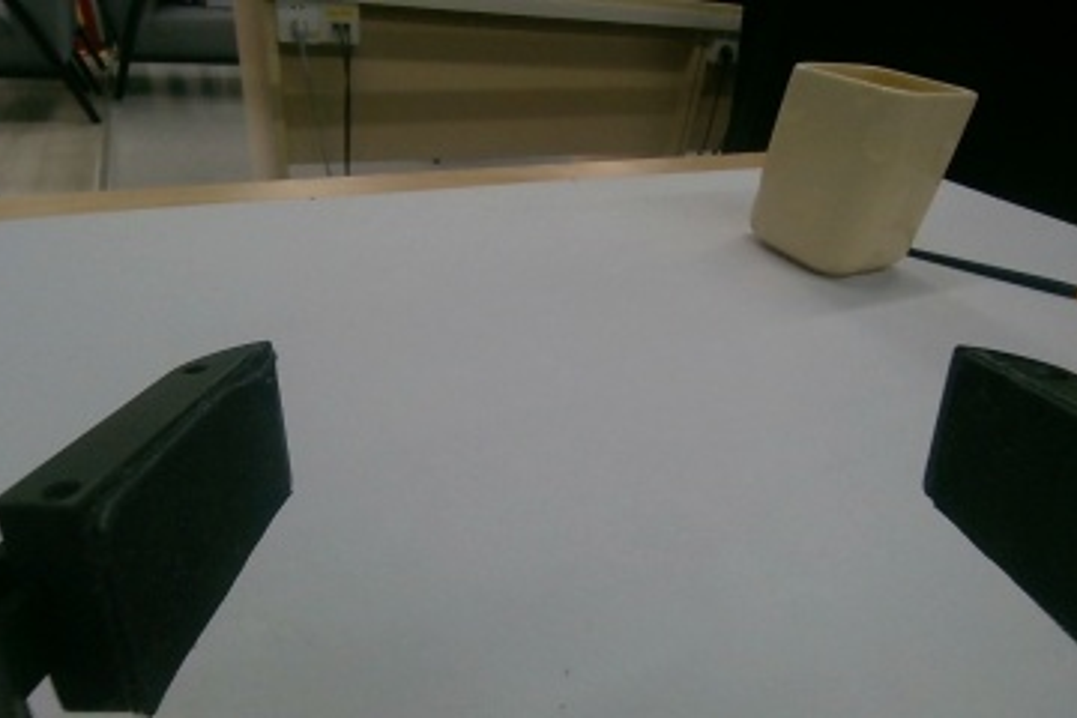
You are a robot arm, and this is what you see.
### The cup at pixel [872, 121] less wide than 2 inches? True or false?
False

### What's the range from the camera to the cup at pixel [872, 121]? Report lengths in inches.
13.7

